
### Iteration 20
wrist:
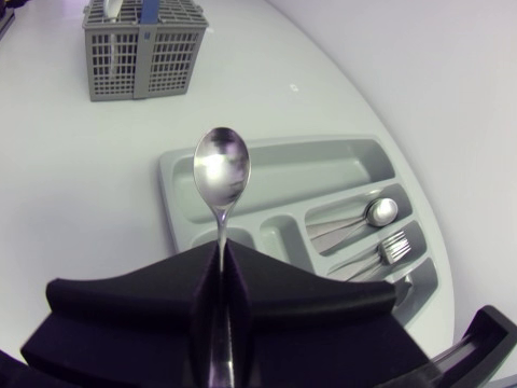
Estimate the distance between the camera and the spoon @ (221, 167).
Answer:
10.9 centimetres.
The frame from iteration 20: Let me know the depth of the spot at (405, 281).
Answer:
33.4 centimetres.

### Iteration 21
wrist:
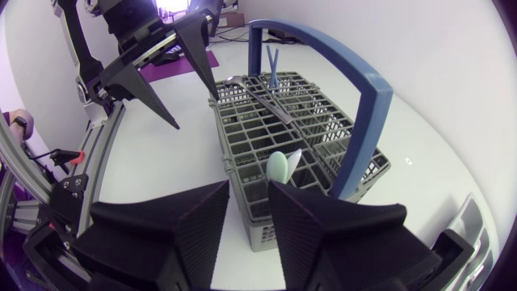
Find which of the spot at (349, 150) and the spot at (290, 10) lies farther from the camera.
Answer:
The spot at (290, 10).
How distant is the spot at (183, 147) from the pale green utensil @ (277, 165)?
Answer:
25.8 centimetres.
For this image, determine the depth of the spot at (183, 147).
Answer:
33.3 centimetres.
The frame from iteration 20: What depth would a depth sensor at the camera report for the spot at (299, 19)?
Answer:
68.9 centimetres.

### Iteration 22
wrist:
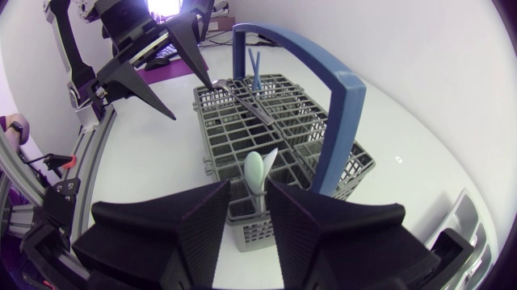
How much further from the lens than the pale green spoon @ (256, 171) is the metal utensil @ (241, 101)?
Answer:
9.9 centimetres.
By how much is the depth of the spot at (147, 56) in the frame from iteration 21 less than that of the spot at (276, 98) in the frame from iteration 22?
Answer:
8.0 centimetres.

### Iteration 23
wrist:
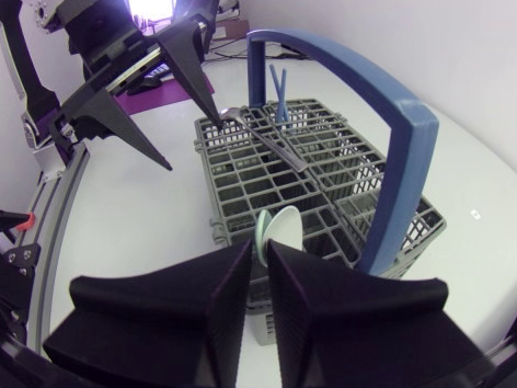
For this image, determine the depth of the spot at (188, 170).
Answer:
39.1 centimetres.
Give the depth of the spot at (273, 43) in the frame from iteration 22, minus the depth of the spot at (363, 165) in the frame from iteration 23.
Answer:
77.1 centimetres.
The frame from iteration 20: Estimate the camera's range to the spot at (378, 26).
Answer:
48.8 centimetres.
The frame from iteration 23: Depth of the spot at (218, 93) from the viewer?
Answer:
62.7 centimetres.
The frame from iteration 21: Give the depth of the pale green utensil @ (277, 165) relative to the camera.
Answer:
12.0 centimetres.
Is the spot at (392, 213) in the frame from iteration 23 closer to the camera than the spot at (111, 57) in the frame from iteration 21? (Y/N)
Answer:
Y.
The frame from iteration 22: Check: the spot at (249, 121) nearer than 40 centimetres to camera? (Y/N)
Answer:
Y.
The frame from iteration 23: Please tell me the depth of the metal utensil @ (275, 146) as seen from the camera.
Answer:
20.7 centimetres.
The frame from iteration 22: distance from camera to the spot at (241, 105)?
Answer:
22.1 centimetres.
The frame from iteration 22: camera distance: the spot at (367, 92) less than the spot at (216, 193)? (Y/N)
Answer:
N.
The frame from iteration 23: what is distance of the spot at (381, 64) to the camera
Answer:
69.2 centimetres.
